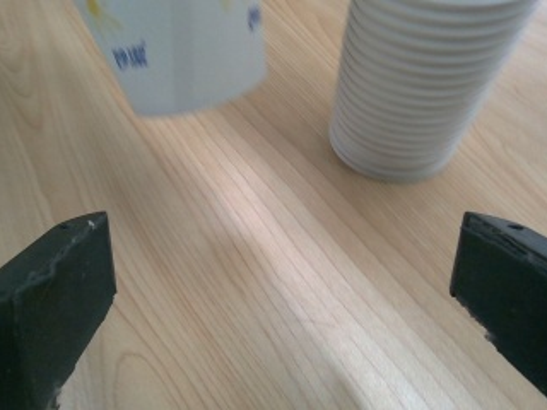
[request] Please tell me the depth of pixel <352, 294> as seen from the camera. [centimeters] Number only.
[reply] 17.3
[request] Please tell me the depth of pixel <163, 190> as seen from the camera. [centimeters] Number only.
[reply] 20.8
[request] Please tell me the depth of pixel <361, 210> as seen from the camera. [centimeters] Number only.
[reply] 20.0
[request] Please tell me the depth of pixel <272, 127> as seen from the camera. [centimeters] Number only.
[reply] 23.7
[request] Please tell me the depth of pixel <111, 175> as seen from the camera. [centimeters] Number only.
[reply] 21.5
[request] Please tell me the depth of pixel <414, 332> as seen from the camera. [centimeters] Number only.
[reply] 16.4
